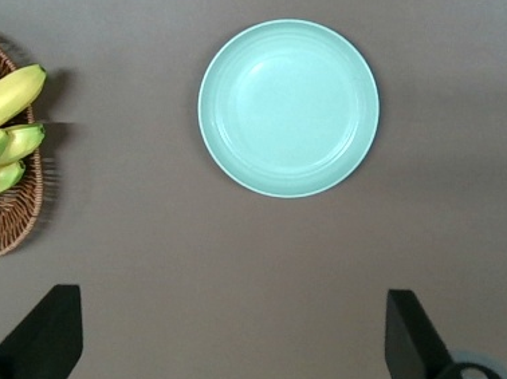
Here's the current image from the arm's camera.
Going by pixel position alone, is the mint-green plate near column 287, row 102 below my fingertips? no
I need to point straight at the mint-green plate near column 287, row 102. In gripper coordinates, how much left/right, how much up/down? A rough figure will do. right: 3cm, then up: 5cm
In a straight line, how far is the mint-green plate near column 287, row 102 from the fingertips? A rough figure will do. 44cm
